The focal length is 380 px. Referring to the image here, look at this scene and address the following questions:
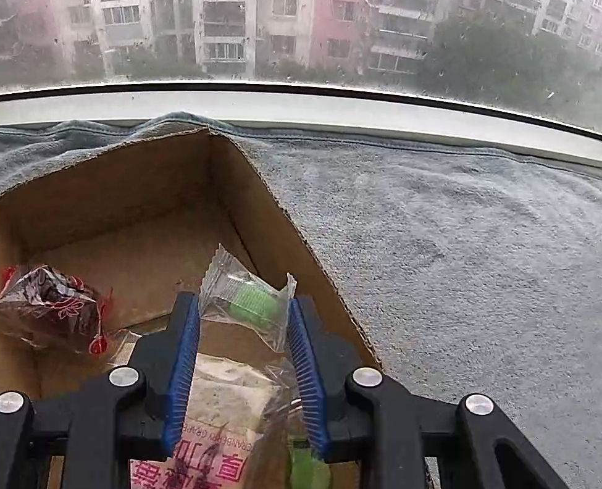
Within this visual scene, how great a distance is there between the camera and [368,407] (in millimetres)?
74

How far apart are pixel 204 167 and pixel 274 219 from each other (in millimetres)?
76

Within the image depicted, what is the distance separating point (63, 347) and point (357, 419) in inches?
7.24

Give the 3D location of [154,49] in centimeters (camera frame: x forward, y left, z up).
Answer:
(29.3, 12.8, 17.5)

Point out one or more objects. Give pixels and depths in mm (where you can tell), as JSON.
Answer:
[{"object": "clear-wrapped green sweet", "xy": [250, 307]}, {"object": "bread packet", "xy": [200, 467], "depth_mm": 138}]

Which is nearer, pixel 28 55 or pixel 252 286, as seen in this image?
pixel 252 286

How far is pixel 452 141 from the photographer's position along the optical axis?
344mm

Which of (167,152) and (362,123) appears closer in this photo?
(167,152)

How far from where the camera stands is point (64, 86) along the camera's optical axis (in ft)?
1.001

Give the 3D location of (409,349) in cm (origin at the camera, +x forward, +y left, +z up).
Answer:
(22.5, -6.8, -6.5)

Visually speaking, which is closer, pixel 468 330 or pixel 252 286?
pixel 252 286

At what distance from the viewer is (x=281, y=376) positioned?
0.177 m

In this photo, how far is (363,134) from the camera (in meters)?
0.335

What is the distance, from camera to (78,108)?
303 mm

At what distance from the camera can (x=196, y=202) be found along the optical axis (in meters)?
0.263

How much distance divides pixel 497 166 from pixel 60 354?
1.299 feet

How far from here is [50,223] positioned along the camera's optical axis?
0.695ft

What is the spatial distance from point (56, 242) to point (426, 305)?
0.256 meters
